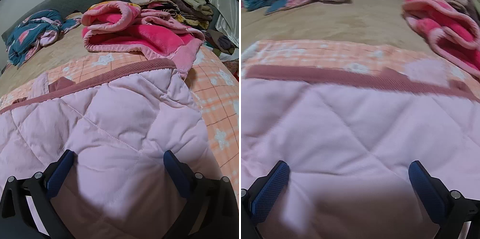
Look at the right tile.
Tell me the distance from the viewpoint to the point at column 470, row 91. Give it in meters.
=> From the viewpoint of this photo, the point at column 470, row 91 is 0.229 meters away.
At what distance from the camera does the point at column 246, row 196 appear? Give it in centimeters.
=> In camera coordinates, the point at column 246, row 196 has a depth of 5.4 centimeters.
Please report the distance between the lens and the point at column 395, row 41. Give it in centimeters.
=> Along the camera's viewing axis, the point at column 395, row 41 is 37.1 centimeters out.
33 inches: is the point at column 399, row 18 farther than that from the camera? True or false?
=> False
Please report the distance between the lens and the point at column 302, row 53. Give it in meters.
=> The distance between the lens and the point at column 302, row 53 is 0.279 meters.
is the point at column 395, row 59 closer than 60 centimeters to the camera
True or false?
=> True
